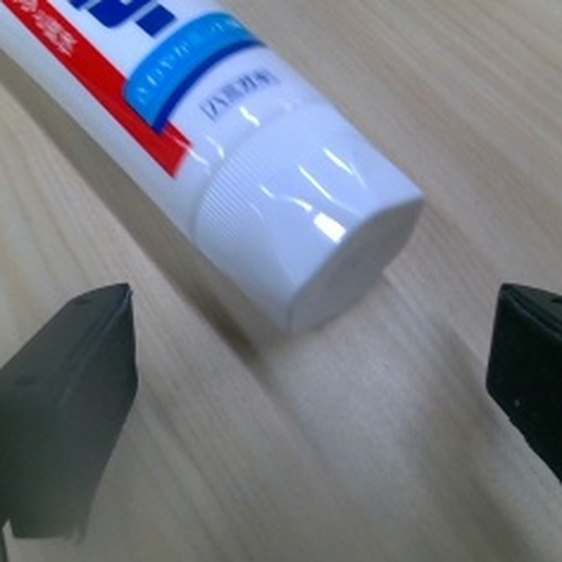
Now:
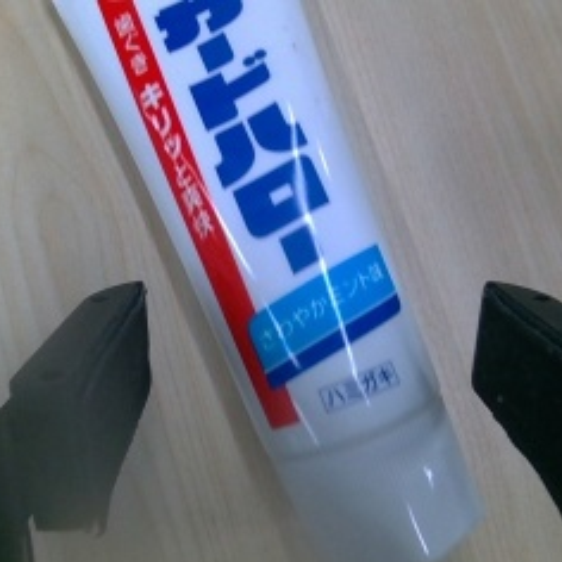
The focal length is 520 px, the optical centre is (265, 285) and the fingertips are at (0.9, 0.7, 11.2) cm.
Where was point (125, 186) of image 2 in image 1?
[16, 108]
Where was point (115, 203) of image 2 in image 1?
[11, 124]
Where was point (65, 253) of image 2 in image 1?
out of view
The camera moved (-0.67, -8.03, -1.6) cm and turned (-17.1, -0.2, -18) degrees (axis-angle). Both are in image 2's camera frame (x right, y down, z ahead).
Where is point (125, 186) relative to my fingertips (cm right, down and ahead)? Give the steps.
Match in image 1: (16, 108)
Lens distortion: small
With the camera's turn undone = (16, 108) rotated by (17.1, 0.2, 18) degrees = (77, -177)
Disparity in y = -177 - 186 = -363 px
Pixels from centre = -177 - 285 = -462 px
Depth = (focal length · move down - pixels from centre · move ahead) / disparity = (520 · (-8.03) - (-462) · (-1.6)) / (-363) = (-4175.6 - 739.2) / (-363) = -4914.8 / (-363) = 13.5 cm
Right of the camera = (x - centre x) · depth / focal length = (125 - 265) · 13.5 / 520 = -3.6 cm
Down from the camera = (y - centre y) · depth / focal length = (186 - 285) · 13.5 / 520 = -2.6 cm
From the fingertips = (right, down, depth) - fingertips = (-3.6, -2.6, 13.5) - (0.9, 0.7, 11.2) = (-4.5, -3.3, 2.3) cm
If I closed now, would that point be between the fingertips? no
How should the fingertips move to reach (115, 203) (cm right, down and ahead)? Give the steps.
Match in image 1: (11, 124)
Lens distortion: small
With the camera's turn undone = (11, 124) rotated by (17.1, 0.2, 18) degrees = (68, -157)
Disparity in y = -157 - 203 = -360 px
Pixels from centre = -157 - 285 = -442 px
Depth = (focal length · move down - pixels from centre · move ahead) / disparity = (520 · (-8.03) - (-442) · (-1.6)) / (-360) = (-4175.6 - 707.2) / (-360) = -4882.8 / (-360) = 13.6 cm
Right of the camera = (x - centre x) · depth / focal length = (115 - 265) · 13.6 / 520 = -3.9 cm
Down from the camera = (y - centre y) · depth / focal length = (203 - 285) · 13.6 / 520 = -2.1 cm
From the fingertips = (right, down, depth) - fingertips = (-3.9, -2.1, 13.6) - (0.9, 0.7, 11.2) = (-4.8, -2.8, 2.4) cm
If I closed now, would that point be between the fingertips? no
